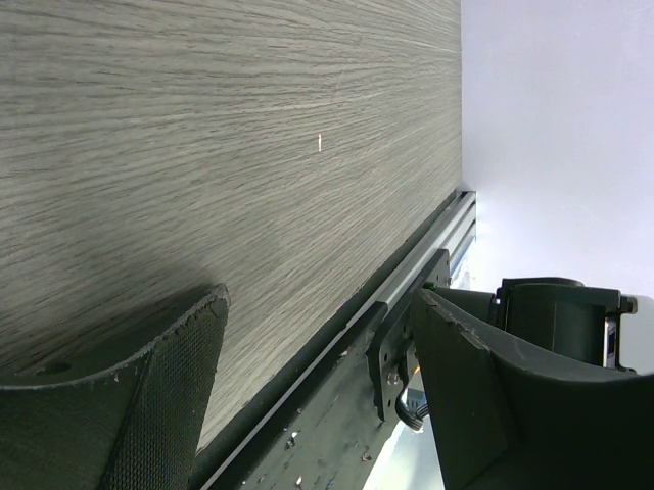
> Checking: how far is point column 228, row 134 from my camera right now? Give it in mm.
148 mm
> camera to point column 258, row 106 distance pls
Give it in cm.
16 cm
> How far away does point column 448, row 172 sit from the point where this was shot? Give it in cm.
45 cm
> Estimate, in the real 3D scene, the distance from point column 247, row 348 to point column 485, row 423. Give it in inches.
4 in
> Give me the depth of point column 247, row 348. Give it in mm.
167 mm
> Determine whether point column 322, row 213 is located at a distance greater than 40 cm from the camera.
no
